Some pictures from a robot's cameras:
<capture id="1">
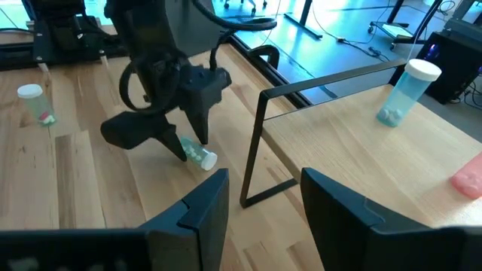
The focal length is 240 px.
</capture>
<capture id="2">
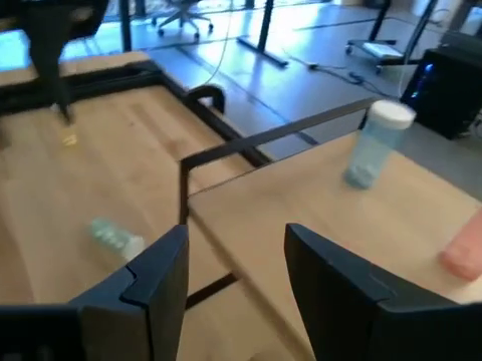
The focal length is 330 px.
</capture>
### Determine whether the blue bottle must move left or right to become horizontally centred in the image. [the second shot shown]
left

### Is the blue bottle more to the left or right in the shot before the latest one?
right

